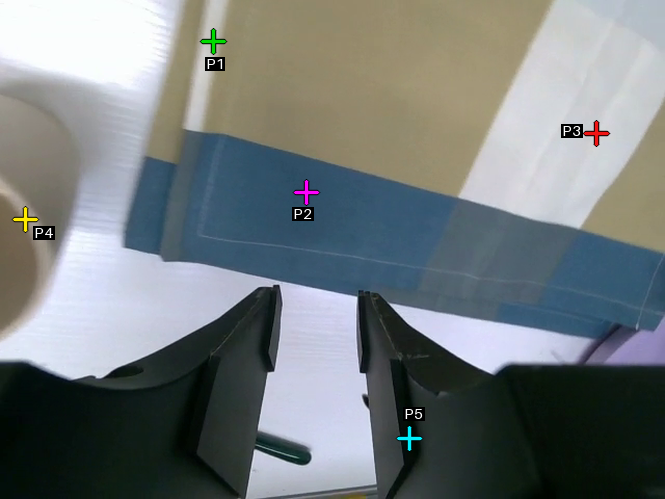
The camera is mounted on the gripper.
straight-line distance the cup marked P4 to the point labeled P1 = 5.0 inches
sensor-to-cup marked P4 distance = 4.8 inches
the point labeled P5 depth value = 2.4 inches
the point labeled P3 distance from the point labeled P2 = 8.8 inches
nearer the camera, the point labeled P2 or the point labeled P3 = the point labeled P2
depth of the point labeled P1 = 7.9 inches
